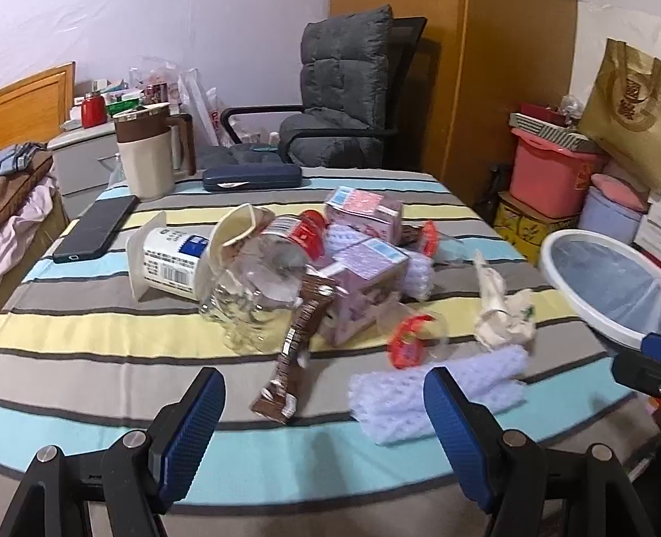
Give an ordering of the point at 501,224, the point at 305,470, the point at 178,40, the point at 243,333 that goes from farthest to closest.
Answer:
1. the point at 178,40
2. the point at 501,224
3. the point at 243,333
4. the point at 305,470

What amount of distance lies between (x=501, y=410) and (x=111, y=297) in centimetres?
31.8

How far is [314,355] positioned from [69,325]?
0.207 m

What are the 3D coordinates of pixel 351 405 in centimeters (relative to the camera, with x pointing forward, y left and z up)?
(17.2, -1.2, -7.5)

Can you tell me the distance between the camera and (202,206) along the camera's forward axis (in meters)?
0.408

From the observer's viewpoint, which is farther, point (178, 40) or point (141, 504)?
point (178, 40)

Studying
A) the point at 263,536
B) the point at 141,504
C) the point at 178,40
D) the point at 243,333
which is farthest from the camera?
the point at 178,40

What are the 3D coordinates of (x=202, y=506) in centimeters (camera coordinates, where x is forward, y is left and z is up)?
(12.2, 6.3, -11.5)

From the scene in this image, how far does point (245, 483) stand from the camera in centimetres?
13.7

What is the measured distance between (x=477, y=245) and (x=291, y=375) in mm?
284

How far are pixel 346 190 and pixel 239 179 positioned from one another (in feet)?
0.663

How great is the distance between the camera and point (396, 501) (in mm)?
133

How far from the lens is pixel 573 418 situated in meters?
0.169

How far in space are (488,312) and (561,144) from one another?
0.709 m

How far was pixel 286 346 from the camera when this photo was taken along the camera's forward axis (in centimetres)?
18.6

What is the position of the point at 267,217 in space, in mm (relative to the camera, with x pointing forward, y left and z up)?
(255, 49, 40)

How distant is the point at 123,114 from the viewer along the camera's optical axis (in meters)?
0.349

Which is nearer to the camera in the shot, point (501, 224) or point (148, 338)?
point (148, 338)

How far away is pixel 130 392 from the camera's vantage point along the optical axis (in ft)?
0.565

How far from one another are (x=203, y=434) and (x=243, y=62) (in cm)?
137.7

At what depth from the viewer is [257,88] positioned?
1.180 meters

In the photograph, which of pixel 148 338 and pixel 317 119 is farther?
pixel 317 119

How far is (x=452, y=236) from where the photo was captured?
380 mm
